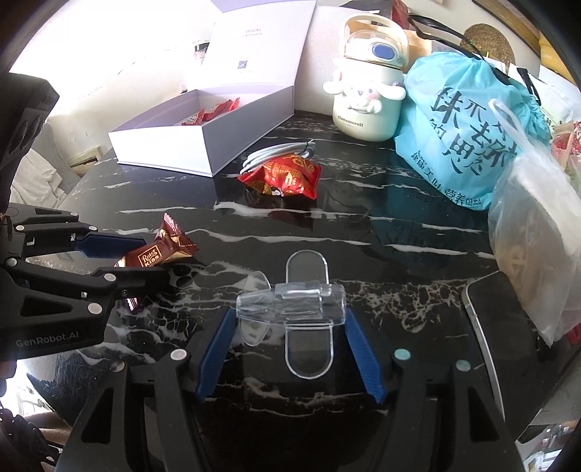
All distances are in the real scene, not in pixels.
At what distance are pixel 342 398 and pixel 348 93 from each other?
29.5 centimetres

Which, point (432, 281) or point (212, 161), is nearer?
point (432, 281)

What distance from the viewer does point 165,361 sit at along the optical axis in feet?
0.218

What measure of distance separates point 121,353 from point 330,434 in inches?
5.39

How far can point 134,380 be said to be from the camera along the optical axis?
5.6 cm

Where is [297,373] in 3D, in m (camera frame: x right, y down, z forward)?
(0.005, 0.066, 0.107)

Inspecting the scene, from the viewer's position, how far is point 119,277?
0.096 metres

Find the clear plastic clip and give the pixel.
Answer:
[291,303]

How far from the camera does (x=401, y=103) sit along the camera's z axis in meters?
0.225

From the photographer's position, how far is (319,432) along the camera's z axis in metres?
0.086

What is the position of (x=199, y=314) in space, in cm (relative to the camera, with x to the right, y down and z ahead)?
(-5.6, 4.0, 12.7)

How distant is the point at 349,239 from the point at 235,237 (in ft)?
0.285

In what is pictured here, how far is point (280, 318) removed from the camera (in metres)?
0.111

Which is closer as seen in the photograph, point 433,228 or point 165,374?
point 165,374

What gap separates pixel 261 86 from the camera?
0.315 meters

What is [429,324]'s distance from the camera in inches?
4.75

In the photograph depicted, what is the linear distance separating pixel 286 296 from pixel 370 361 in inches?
2.13

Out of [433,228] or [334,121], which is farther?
[334,121]
